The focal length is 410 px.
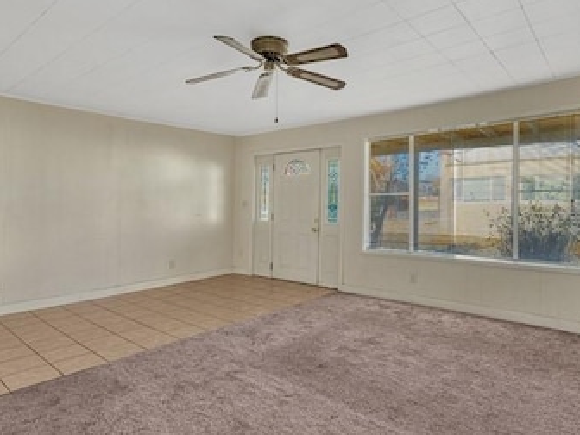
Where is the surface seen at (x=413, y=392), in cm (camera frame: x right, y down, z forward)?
(85, 118, 282)

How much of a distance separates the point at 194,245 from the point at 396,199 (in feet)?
11.1

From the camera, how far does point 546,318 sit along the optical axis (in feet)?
13.9

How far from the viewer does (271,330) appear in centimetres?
421

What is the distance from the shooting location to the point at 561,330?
412 centimetres

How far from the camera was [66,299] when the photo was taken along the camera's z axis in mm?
5364

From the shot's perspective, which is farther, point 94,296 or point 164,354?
point 94,296

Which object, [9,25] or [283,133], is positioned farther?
[283,133]

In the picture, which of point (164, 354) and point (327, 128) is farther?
point (327, 128)

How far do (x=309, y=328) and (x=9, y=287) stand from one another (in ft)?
11.6

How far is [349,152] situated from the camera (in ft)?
19.7

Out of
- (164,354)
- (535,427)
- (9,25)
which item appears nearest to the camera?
(535,427)

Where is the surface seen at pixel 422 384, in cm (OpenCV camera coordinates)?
(95, 118, 296)

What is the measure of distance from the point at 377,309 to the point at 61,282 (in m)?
3.96

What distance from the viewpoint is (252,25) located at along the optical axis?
2.87m

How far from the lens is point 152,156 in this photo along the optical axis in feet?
20.5

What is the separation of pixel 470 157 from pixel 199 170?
4208 mm

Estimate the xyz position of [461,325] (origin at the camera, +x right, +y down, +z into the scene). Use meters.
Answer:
(1.83, 1.13, 4.36)

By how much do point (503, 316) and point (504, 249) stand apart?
742 millimetres

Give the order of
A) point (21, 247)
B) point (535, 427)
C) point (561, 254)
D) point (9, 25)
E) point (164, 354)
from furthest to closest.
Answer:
1. point (21, 247)
2. point (561, 254)
3. point (164, 354)
4. point (9, 25)
5. point (535, 427)

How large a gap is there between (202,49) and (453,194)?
339 centimetres

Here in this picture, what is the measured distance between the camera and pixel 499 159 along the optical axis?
182 inches

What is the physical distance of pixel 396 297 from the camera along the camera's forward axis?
550 cm
